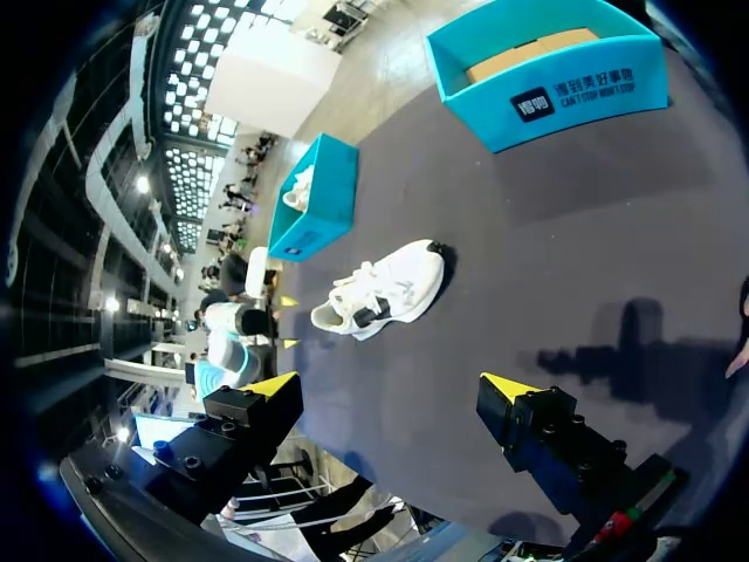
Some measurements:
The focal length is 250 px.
Query: If the white sneaker at (x=382, y=287) and the beige sneaker at (x=300, y=191) were slid sideways until both sat on one line of sight from the camera, which would block the view of the other, the beige sneaker at (x=300, y=191) or the white sneaker at (x=382, y=287)?
Result: the white sneaker
Query: A gripper starting at the camera moves straight at a fixed speed. Which of the beige sneaker at (x=300, y=191) or the white sneaker at (x=382, y=287) takes less time to reach?
Result: the white sneaker
